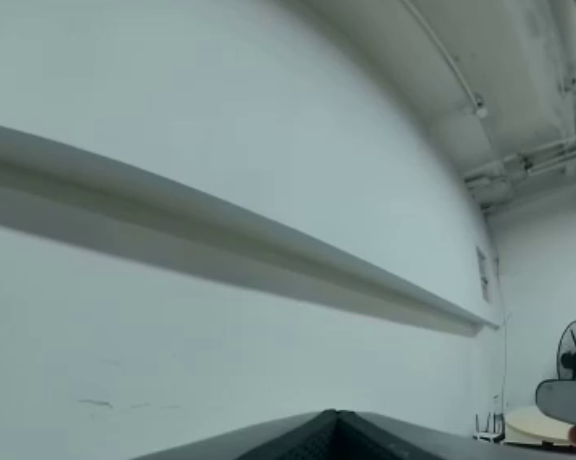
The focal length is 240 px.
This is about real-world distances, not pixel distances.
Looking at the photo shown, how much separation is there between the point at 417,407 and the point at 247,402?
3.264ft

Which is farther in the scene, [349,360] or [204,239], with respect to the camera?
[349,360]

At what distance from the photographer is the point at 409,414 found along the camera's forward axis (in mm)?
890

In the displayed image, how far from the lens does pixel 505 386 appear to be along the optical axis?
1.600 metres

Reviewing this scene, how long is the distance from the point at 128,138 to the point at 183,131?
4.67 inches

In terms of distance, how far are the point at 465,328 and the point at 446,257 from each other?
0.865 metres

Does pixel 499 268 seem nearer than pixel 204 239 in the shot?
No

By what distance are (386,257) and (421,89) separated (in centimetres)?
173.7

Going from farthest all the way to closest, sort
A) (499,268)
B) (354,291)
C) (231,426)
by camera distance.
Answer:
(499,268)
(354,291)
(231,426)

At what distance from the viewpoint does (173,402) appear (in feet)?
1.551

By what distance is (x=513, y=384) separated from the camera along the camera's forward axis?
1.545 m

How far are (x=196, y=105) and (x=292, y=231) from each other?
396mm

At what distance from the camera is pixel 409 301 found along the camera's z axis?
1168 mm

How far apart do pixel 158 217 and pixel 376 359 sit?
3.155ft

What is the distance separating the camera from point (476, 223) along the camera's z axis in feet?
7.023

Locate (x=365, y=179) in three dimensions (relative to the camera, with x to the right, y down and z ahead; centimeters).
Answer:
(29.4, -20.3, 94.0)

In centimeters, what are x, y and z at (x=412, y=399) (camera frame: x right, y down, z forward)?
(63.0, 84.9, 93.4)

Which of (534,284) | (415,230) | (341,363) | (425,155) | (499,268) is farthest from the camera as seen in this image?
(499,268)

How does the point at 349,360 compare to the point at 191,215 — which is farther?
the point at 349,360

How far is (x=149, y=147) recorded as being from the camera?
49.6 centimetres

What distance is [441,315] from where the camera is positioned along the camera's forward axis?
135.2 cm

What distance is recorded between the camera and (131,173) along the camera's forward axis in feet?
1.621

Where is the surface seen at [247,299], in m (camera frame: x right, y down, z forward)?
(-0.120, 0.196, 0.686)
